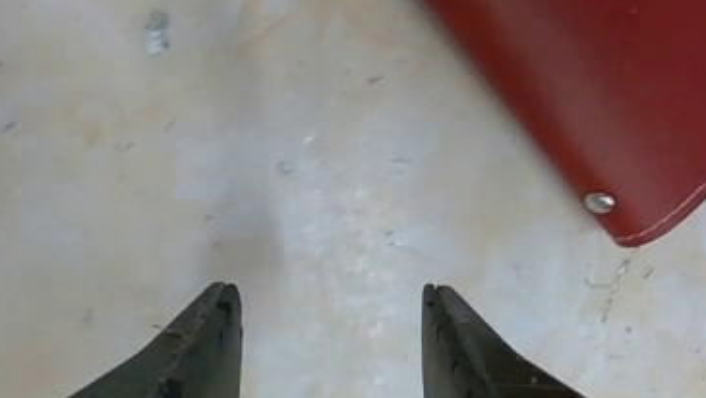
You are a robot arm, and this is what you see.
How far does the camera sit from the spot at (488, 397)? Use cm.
9.4 centimetres, roughly.
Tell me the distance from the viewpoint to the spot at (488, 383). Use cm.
Close to 9.8 centimetres.
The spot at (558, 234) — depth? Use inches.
It's roughly 8.3 inches from the lens.
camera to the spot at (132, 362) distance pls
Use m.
Roughly 0.105 metres.
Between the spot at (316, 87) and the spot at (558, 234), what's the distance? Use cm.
7.3 centimetres
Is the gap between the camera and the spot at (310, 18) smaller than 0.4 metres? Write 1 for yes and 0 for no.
1
